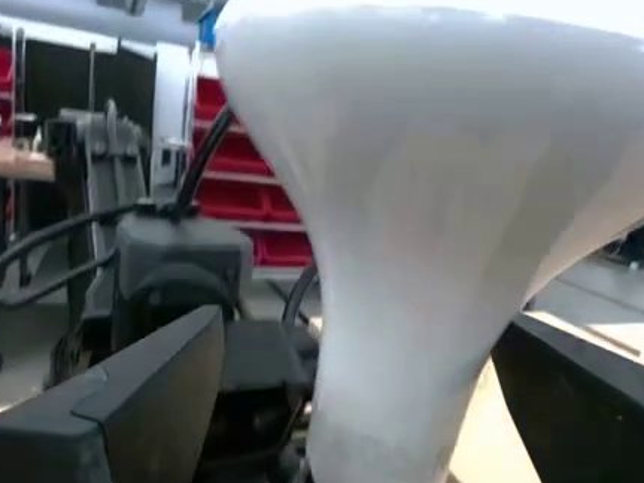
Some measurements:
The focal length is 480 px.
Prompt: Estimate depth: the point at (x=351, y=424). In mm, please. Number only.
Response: 109

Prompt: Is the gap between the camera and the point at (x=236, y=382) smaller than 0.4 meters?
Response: yes

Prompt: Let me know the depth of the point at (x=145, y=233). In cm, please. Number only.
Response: 22.6

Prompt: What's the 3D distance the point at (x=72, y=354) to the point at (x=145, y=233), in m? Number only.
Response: 0.105

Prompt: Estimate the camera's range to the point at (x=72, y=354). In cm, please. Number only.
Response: 27.6

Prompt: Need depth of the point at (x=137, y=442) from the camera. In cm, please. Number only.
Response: 6.4

